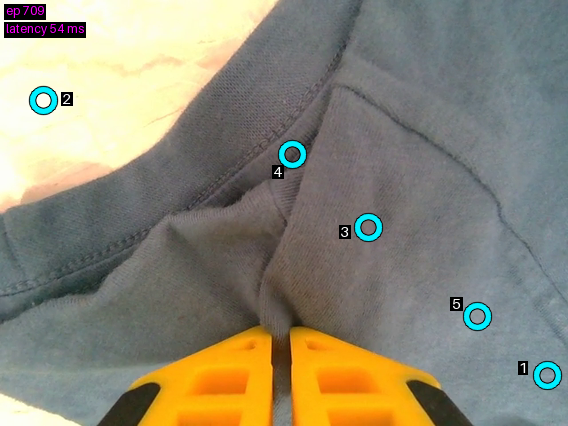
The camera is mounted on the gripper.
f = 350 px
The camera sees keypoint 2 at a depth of 0.086 metres.
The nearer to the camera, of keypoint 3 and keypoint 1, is keypoint 3.
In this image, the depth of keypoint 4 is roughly 0.085 metres.
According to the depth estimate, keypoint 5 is 0.101 metres from the camera.
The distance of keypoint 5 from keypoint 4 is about 0.072 metres.
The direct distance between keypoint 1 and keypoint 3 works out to 0.080 metres.
